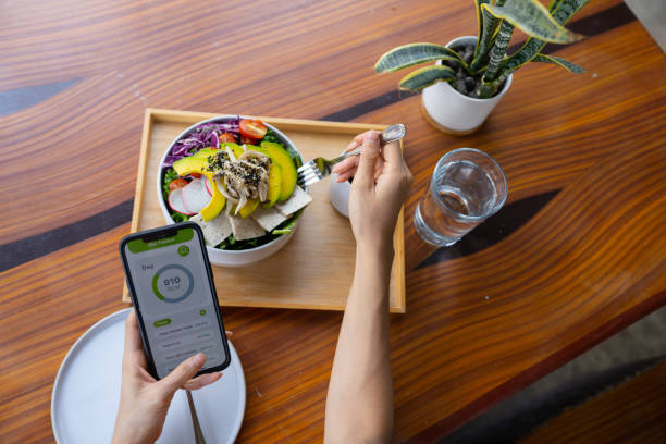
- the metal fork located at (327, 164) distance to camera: 77.6 cm.
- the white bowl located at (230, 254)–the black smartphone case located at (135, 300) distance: 11.0 cm.
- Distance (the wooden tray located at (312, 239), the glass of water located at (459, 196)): 19.9 cm.
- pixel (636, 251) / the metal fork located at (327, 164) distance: 41.6 cm.
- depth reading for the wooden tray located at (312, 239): 79.3 cm.
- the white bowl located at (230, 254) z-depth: 71.6 cm.
